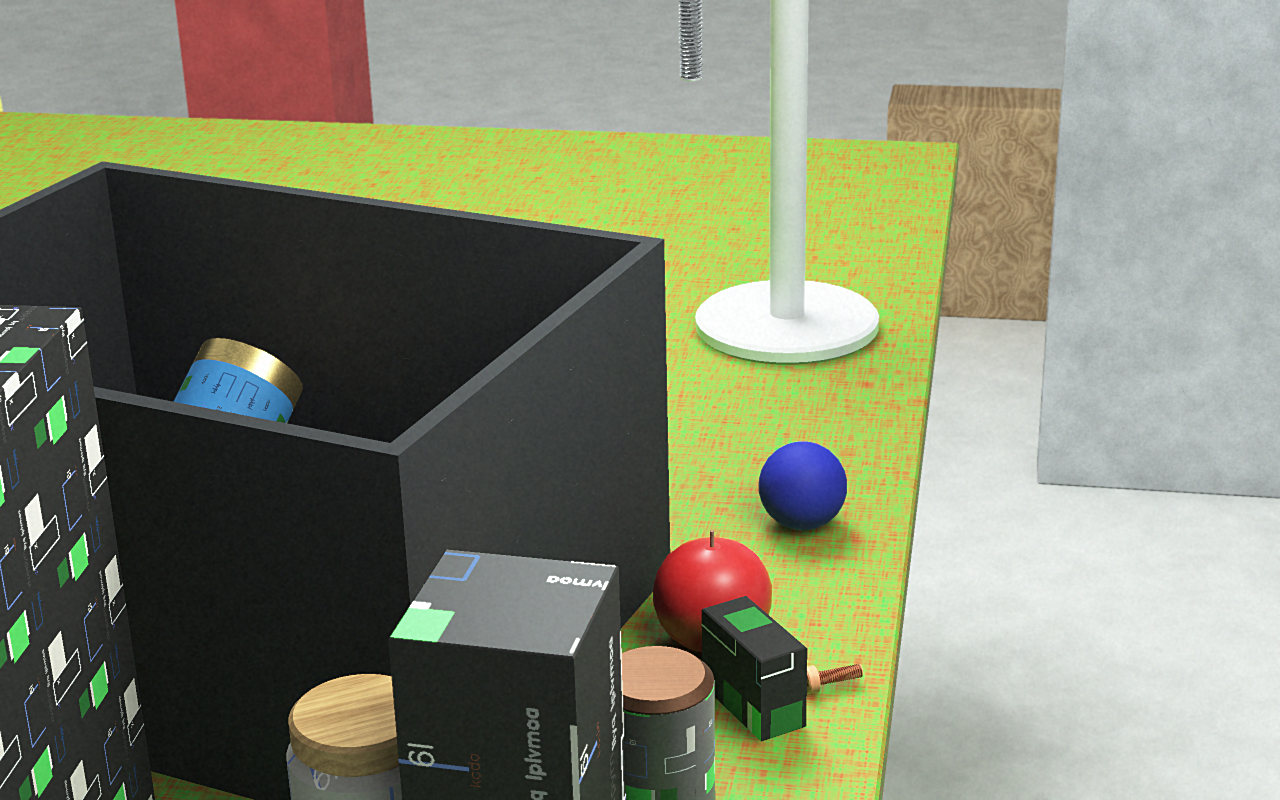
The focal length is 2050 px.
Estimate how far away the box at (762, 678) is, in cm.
114.0
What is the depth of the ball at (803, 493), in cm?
130.5
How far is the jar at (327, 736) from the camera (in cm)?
87.0
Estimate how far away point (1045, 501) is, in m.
2.818
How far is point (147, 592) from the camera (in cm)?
104.0
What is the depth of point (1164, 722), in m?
2.330
